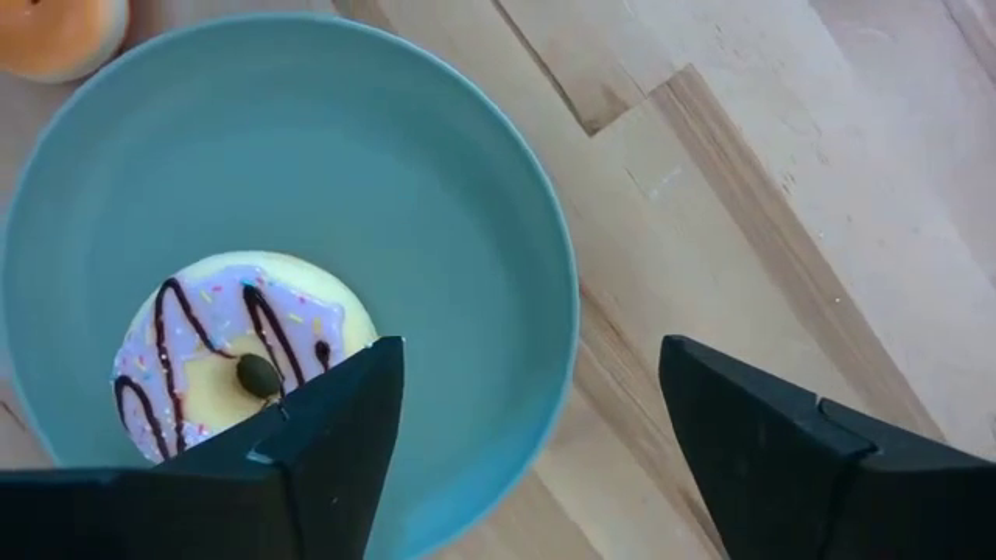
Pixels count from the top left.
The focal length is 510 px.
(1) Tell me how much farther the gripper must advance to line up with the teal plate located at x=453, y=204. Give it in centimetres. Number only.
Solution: 7.8
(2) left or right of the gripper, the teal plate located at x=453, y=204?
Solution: left
